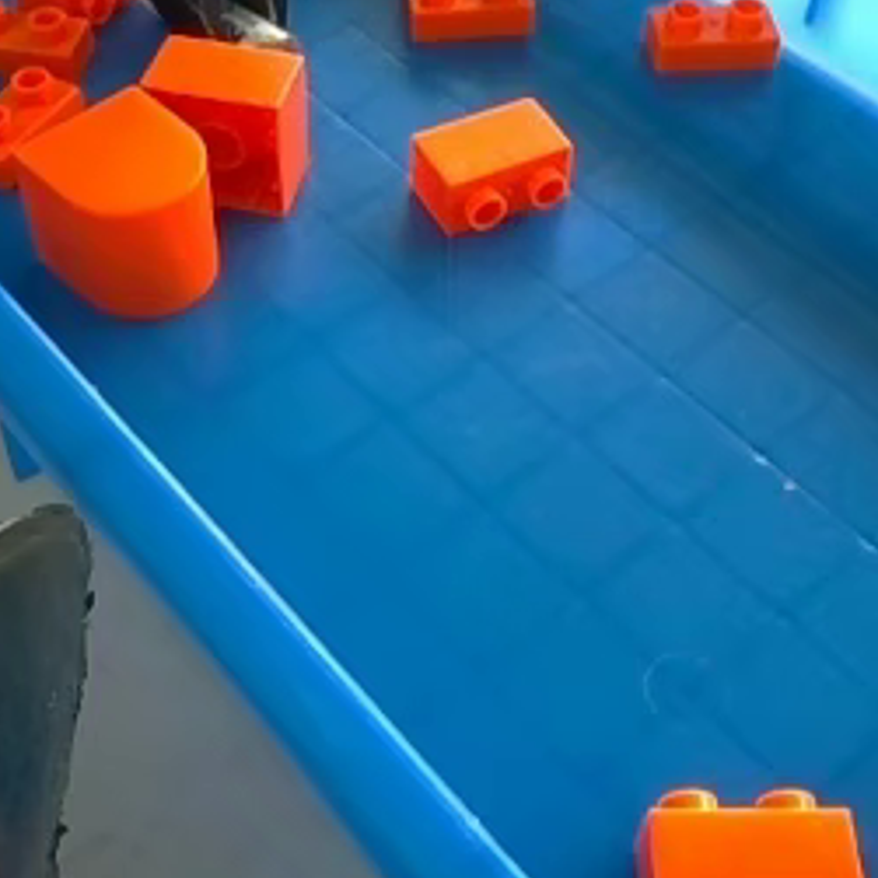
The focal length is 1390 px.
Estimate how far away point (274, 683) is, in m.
0.172
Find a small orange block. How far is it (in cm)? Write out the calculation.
Pixel: (494, 162)
Opposite edges: (418, 194), (570, 140)
Span in the image = sqrt((570 - 418)**2 + (194 - 140)**2) = 161 px
Physical span ~ 3.4 cm
Distance = focal length * physical span / span in the image = 1390 * 3.4 / 161 = 29.4 cm
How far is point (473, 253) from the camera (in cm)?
29.6
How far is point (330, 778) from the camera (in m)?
0.165
